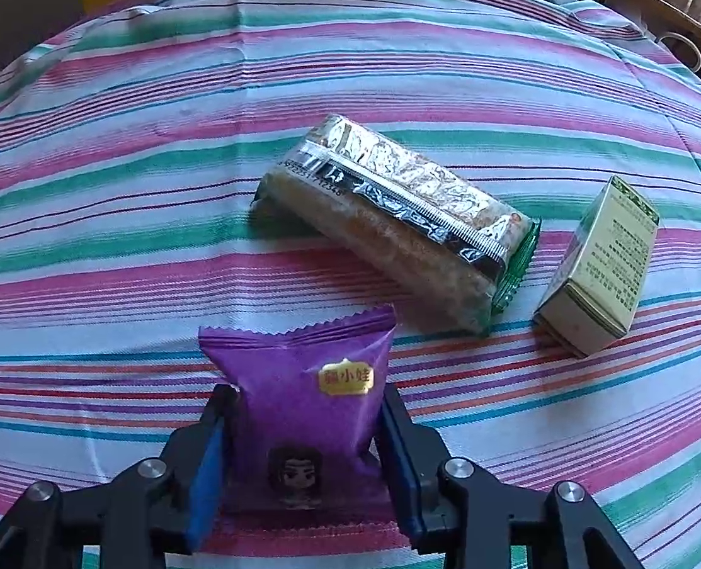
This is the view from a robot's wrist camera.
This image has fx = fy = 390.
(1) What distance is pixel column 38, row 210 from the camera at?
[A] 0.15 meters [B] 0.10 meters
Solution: [A] 0.15 meters
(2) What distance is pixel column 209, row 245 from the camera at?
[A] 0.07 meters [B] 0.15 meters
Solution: [B] 0.15 meters
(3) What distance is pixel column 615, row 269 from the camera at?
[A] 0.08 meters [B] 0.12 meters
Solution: [B] 0.12 meters
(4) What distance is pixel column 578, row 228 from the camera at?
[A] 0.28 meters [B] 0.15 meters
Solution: [B] 0.15 meters
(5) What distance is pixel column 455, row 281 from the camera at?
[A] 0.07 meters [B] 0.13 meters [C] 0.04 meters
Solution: [B] 0.13 meters
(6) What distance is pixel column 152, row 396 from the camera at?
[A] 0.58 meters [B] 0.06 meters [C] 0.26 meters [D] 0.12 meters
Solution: [D] 0.12 meters
